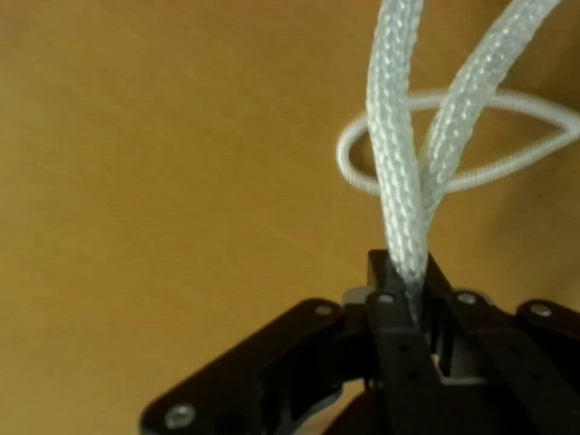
**Question:** Compute the norm of the vector from point (25,367) to point (58,168). Measure in inches. Digits only.
**Answer:** 5.0

**Question:** Compute the norm of the vector from point (386,67) to point (506,228). Measure in inches. Digits only.
**Answer:** 5.2

**Question:** Compute the norm of the vector from point (328,87) to point (221,66). Measure in inches. Digits only.
**Answer:** 1.9

**Question:** Range to point (121,191)? Measure in inches. Digits only.
**Answer:** 8.7

**Question:** In this picture, how far from the camera is point (221,66)? Measure in inches. Digits only.
**Answer:** 7.7

**Question:** hey which is further back, point (328,87) or point (25,367)
**Answer:** point (25,367)

